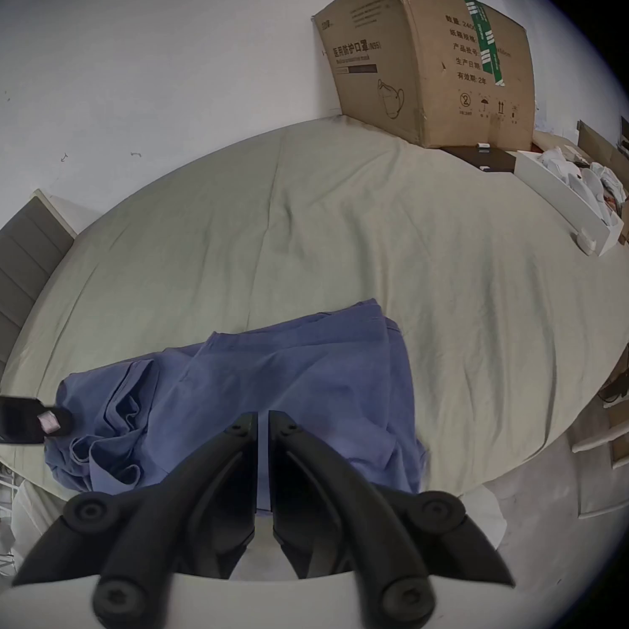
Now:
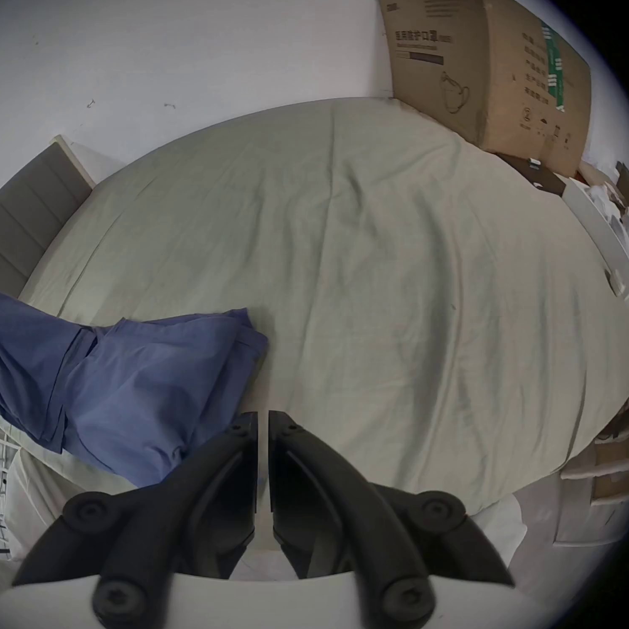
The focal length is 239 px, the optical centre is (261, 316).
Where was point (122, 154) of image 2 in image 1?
[98, 204]
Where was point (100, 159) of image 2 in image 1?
[79, 210]
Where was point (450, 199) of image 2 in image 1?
[381, 206]
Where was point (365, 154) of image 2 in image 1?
[304, 179]
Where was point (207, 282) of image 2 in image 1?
[163, 321]
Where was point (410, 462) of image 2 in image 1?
hidden
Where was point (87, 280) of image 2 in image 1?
[72, 328]
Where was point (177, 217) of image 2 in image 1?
[142, 265]
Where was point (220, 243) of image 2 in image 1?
[175, 286]
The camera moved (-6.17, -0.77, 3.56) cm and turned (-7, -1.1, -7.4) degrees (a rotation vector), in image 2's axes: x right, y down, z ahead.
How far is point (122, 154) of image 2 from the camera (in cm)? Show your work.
Match in image 1: (98, 204)
Lens distortion: too large to triangulate
Depth ≈ 87.0 cm
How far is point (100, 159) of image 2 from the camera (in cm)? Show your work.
Match in image 1: (79, 210)
Lens distortion: too large to triangulate
Depth ≈ 86.4 cm
